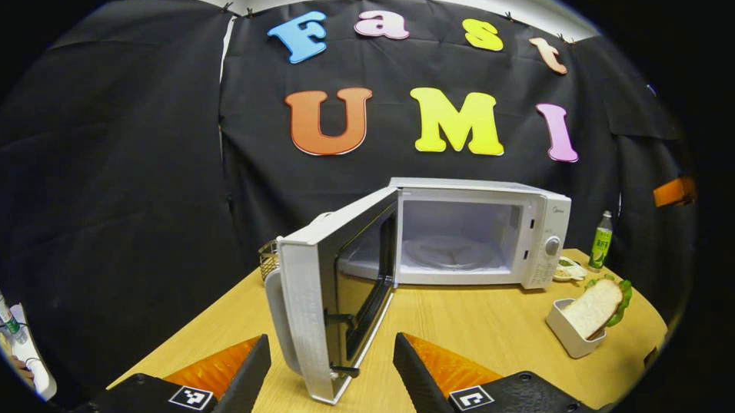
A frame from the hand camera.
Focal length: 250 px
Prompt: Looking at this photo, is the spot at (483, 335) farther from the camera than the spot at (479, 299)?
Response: No.

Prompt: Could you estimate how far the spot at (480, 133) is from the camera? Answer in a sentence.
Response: From the lens, the spot at (480, 133) is about 811 mm away.

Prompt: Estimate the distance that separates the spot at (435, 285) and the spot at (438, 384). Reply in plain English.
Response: Straight-line distance, the spot at (435, 285) to the spot at (438, 384): 457 mm.

